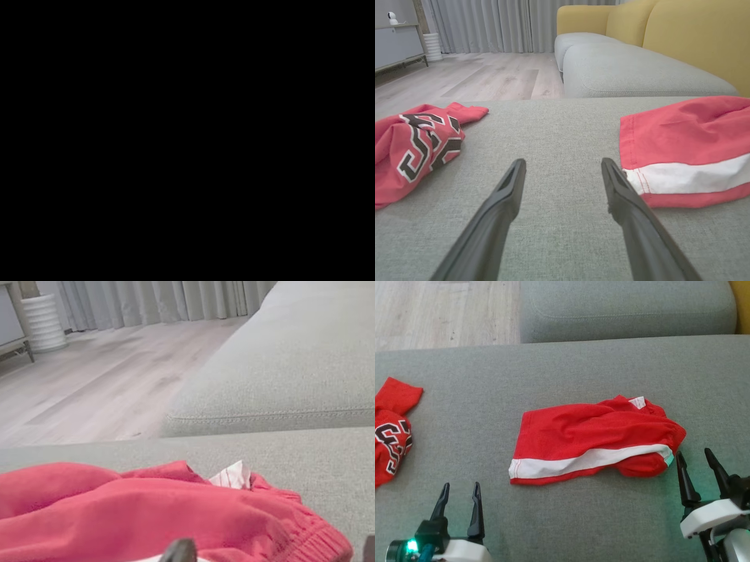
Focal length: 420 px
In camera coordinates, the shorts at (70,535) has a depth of 0.6 feet.
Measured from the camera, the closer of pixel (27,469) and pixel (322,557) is pixel (322,557).
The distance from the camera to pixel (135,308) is 13.1 feet.
